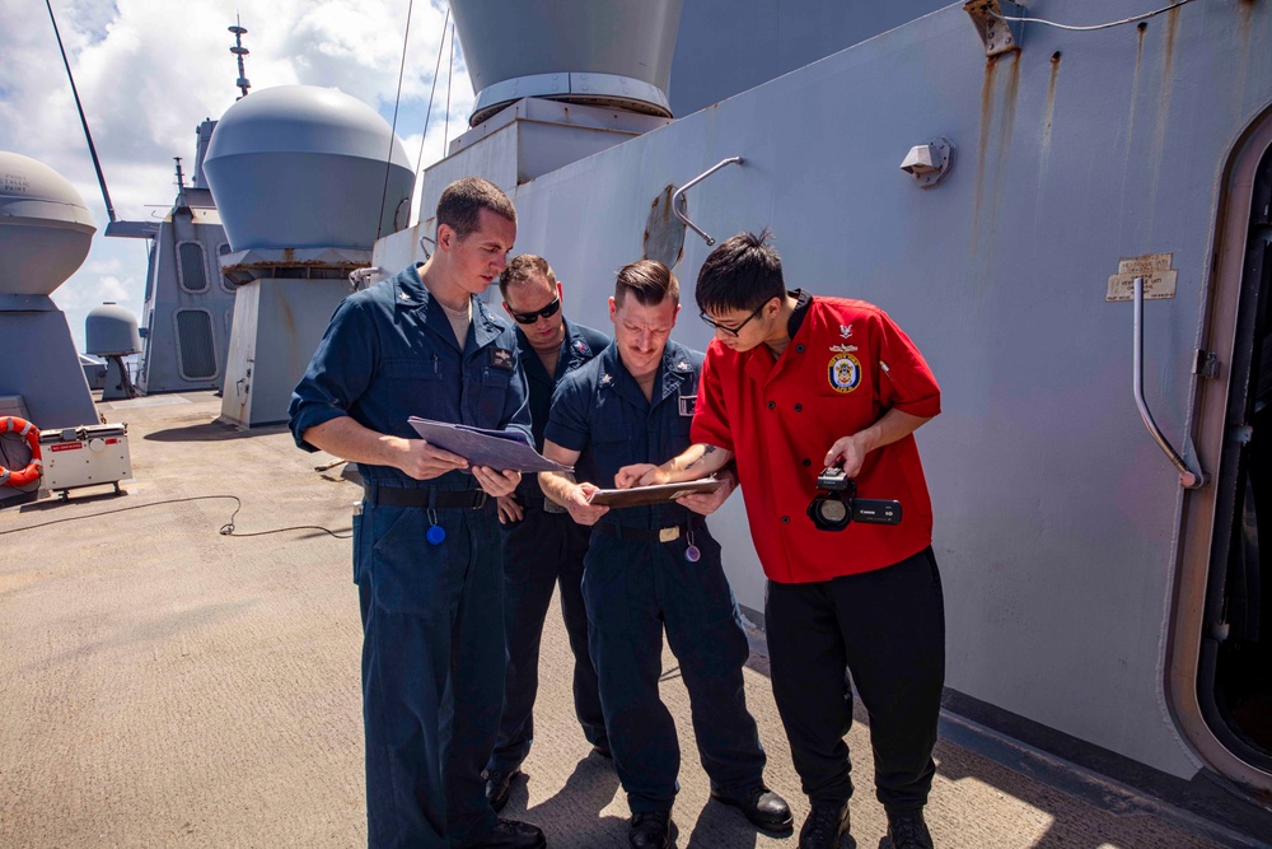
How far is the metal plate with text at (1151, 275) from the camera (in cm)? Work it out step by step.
Endpoints: (1107, 278), (1176, 275)
Physical size ≈ 19.9 cm
Size in pixels = √((1176 - 1107)² + (278 - 275)²) = 69 px
Focal length ≈ 780 px
Depth = focal length · physical size / size in pixels = 780 · 19.9 / 69 = 225.0 cm
